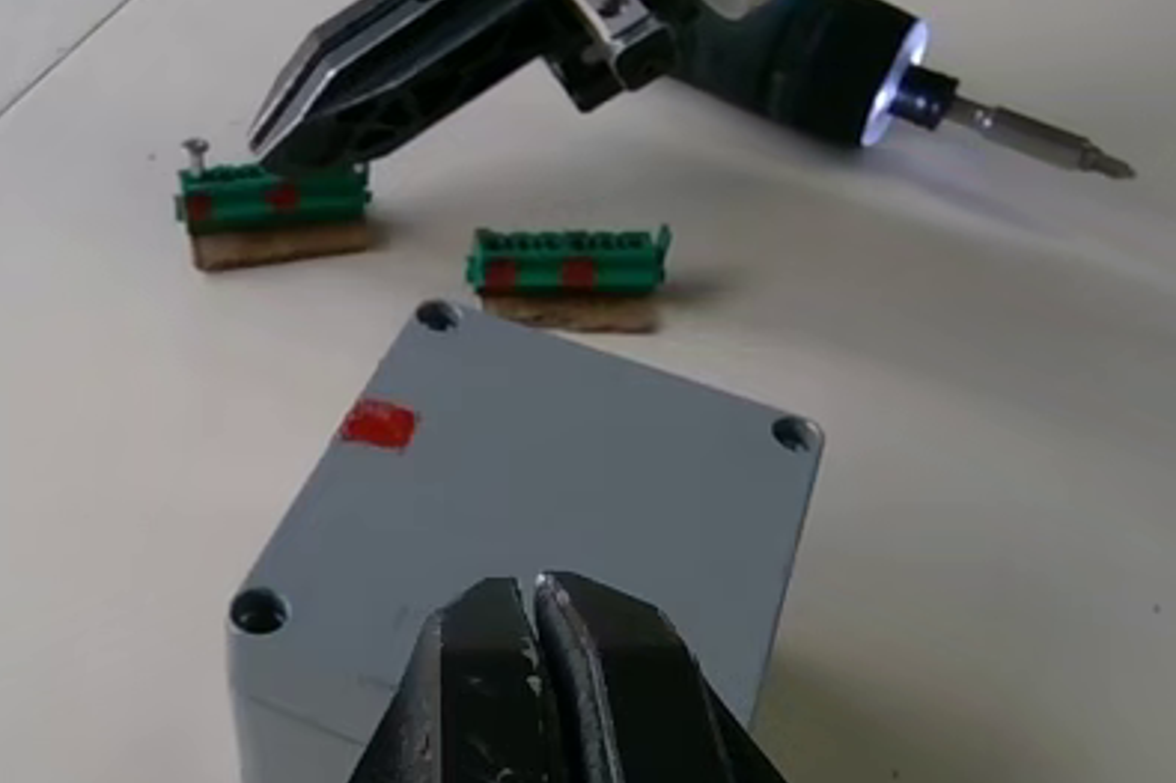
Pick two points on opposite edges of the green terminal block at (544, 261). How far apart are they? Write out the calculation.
Real span ≈ 4.8 cm
Endpoints: (468, 261), (665, 261)
Span in the image = 665 - 468 = 197 px
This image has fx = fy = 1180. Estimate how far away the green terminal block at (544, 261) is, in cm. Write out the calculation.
Distance from the camera = focal length · real span / span in the image = 1180 · 4.8 / 197 = 28.8 cm
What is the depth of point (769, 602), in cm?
17.0
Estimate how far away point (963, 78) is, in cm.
37.8
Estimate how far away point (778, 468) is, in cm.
18.7
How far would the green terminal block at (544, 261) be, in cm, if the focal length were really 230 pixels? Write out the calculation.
Distance from the camera = focal length · real span / span in the image = 230 · 4.8 / 197 = 5.6 cm
